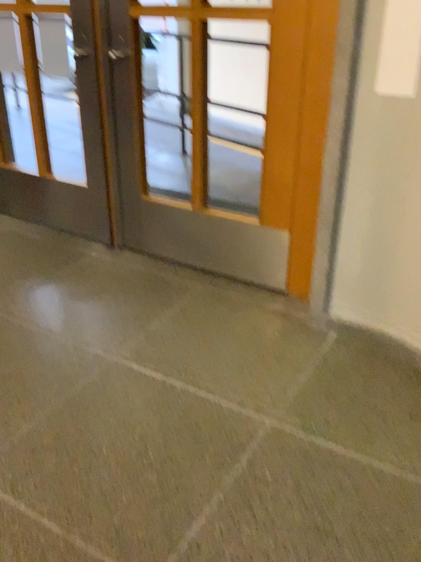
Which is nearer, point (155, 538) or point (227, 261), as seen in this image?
point (155, 538)

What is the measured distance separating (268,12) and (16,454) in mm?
1842

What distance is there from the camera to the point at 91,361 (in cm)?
222

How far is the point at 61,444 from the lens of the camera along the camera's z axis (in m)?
1.84

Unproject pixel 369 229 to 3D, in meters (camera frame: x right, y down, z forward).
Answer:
(0.61, -0.20, 2.19)

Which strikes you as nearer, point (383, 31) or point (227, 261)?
point (383, 31)

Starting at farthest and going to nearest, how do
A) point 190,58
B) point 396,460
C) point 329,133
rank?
1. point 190,58
2. point 329,133
3. point 396,460

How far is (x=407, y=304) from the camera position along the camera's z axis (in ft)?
7.18

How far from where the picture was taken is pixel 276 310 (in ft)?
8.32

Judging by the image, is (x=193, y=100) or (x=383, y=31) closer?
(x=383, y=31)

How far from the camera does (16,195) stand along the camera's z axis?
11.3 feet

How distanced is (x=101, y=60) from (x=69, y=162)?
67.5 inches

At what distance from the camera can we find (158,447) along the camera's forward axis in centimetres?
183

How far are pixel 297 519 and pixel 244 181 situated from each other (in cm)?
279

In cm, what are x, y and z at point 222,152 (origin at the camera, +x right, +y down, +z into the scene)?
(9, -94, 415)

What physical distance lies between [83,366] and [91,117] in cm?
134

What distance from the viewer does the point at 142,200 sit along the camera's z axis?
2.93 m

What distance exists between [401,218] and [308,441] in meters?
0.86

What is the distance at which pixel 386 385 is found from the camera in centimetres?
210

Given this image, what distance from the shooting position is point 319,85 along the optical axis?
86.7 inches

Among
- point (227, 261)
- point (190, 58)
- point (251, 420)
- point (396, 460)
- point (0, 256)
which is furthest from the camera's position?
point (0, 256)

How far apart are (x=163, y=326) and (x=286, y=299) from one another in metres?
0.60

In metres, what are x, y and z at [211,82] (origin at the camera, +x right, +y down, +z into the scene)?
(0.01, -1.40, 3.97)
